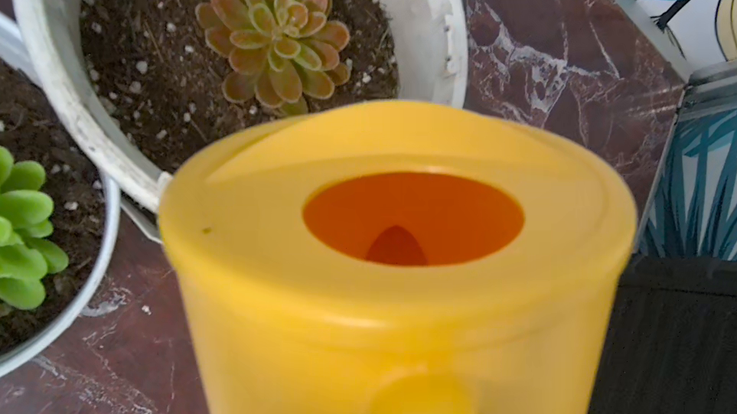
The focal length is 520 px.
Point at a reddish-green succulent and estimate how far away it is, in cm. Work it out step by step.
Location: (272, 37)
Edge pixels: (223, 56), (329, 18)
Size in the image = √((329 - 223)² + (56 - 18)²) = 113 px
Actual size ≈ 4.7 cm
Depth = focal length × actual size / size in the image = 520 × 4.7 / 113 = 21.6 cm
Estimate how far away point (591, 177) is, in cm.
11.0
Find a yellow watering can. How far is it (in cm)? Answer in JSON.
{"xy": [395, 308], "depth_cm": 7.1}
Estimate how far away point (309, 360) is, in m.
0.075
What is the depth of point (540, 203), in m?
0.100
